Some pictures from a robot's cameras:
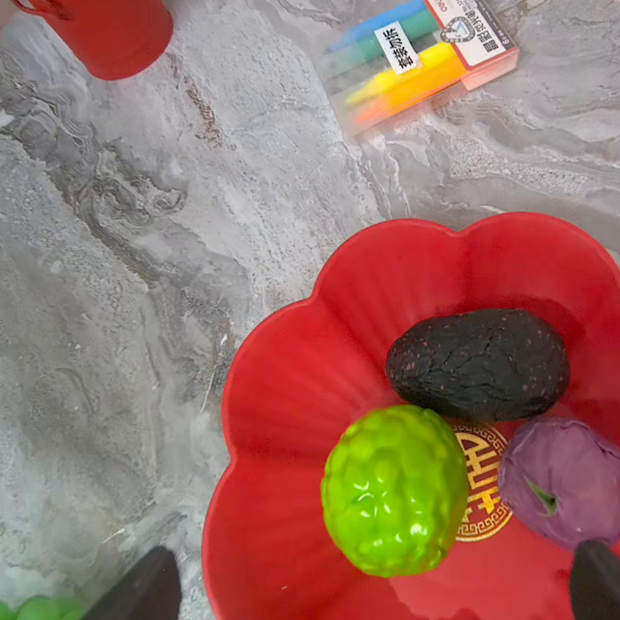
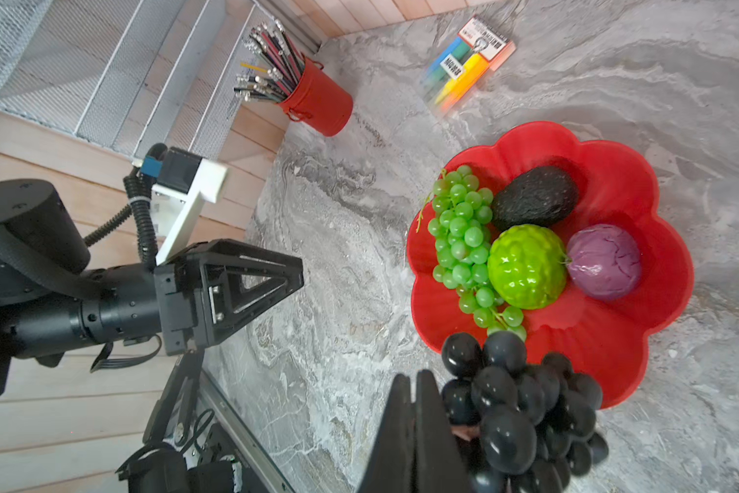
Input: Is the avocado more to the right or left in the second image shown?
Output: right
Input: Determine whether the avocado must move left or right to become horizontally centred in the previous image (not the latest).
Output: left
